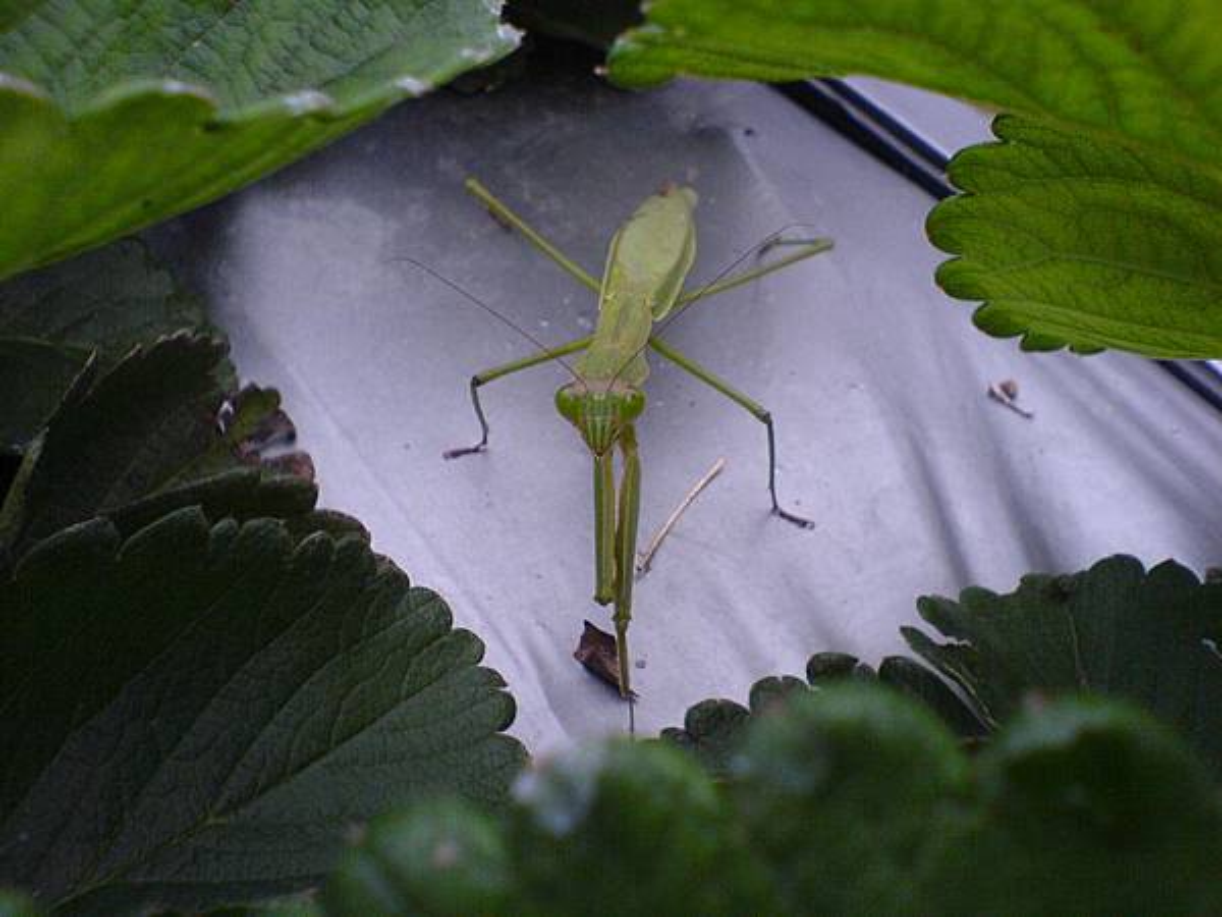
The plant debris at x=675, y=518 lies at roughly 259 millimeters from the camera.
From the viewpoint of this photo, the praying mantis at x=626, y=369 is 271 millimeters away.
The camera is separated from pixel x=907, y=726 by 127 millimeters.
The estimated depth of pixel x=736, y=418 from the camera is 270 millimeters.
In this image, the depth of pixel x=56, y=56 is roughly 168 millimeters.
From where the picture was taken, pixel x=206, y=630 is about 167 millimeters away.
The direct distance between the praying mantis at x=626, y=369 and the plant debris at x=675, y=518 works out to 25 millimeters.
